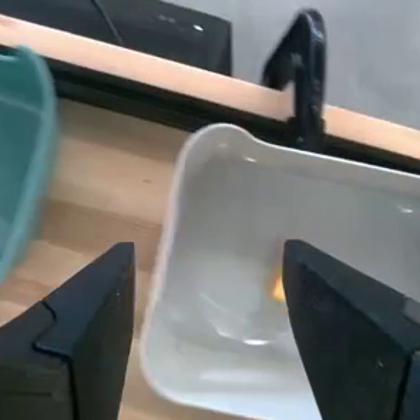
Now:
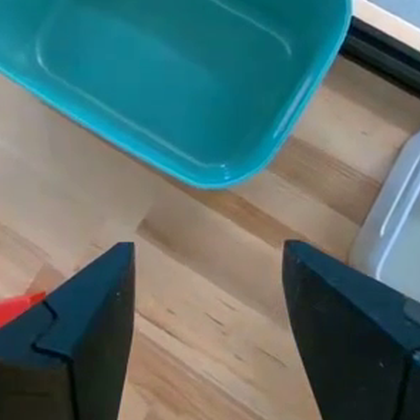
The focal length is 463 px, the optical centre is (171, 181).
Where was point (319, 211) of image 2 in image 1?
hidden
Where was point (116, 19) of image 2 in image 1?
out of view
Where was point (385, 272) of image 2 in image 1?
[200, 316]
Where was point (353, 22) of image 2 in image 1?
[96, 76]
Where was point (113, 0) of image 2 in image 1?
out of view
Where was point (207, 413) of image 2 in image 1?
out of view
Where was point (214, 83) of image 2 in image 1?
out of view
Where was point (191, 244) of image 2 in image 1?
out of view
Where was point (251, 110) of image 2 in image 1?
[21, 190]
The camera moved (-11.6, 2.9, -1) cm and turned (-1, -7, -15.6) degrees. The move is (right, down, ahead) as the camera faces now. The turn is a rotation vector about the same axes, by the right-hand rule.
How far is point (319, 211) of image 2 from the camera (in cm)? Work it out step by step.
In image 1: hidden, so can't triangulate
Depth ≈ 32.6 cm
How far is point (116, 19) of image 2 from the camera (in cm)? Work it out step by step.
In image 1: out of view, so can't triangulate
Depth ≈ 34.4 cm
